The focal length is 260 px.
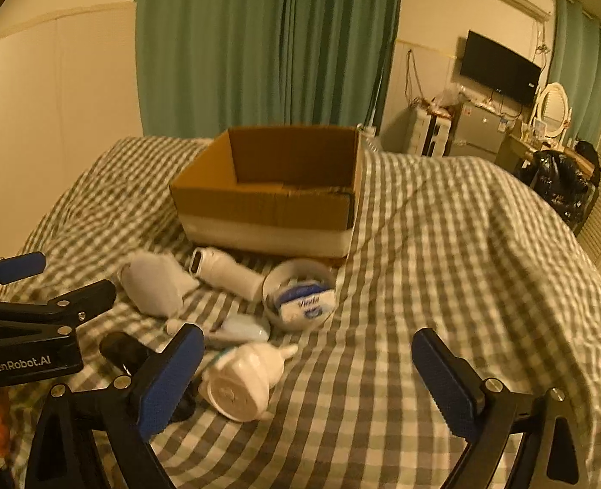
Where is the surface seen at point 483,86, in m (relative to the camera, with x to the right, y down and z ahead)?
(1.413, -1.268, 1.420)

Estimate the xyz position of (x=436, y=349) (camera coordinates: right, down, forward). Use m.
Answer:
(0.050, 0.039, 0.083)

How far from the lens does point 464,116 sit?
138.5 centimetres

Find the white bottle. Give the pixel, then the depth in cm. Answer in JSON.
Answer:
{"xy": [243, 383], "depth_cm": 13.8}

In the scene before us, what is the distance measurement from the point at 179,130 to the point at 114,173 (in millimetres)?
800

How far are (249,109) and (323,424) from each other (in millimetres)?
1883

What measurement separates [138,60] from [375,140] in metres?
1.432

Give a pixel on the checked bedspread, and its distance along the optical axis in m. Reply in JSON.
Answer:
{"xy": [459, 265], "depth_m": 0.256}

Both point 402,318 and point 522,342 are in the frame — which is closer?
point 522,342

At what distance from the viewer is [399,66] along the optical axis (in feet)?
5.391

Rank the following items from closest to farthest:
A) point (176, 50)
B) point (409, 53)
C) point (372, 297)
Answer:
point (372, 297)
point (176, 50)
point (409, 53)

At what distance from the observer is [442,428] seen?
107 millimetres

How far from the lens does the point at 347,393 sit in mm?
153

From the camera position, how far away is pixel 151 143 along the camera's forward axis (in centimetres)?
52.7

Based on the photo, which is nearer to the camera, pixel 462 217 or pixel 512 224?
pixel 512 224

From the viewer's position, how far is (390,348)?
0.193 m

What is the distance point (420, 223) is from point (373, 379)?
23.3 cm

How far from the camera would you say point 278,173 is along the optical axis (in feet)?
1.481

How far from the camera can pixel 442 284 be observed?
248mm

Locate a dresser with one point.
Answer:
(544, 137)
